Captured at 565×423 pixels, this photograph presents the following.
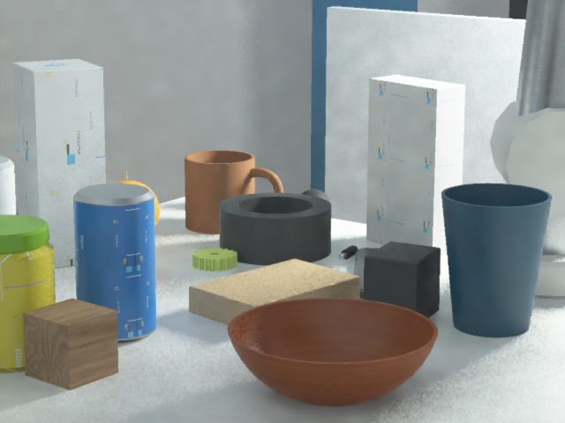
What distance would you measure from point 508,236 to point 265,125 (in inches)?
114.90

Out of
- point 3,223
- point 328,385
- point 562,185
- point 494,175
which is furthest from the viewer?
point 494,175

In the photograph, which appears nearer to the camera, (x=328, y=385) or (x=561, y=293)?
(x=328, y=385)

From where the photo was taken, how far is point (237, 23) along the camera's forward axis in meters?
3.994

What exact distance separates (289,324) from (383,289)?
0.126 metres

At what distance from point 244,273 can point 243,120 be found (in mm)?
2786

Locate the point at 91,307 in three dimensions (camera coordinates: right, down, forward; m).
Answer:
(-0.147, 0.074, 1.101)

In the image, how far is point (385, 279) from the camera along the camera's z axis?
1215 millimetres

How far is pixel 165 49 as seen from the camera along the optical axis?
4021 mm

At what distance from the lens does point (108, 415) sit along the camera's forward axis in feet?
3.348

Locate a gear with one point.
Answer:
(214, 259)

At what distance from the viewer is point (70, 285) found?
4.387 ft

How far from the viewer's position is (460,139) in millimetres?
1431

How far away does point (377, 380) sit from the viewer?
1.003 m

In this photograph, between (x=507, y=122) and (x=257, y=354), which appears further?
(x=507, y=122)

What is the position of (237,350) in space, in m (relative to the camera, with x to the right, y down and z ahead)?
(-0.033, 0.101, 1.036)

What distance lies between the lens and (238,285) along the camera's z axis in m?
1.255

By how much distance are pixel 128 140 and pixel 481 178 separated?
7.838 feet
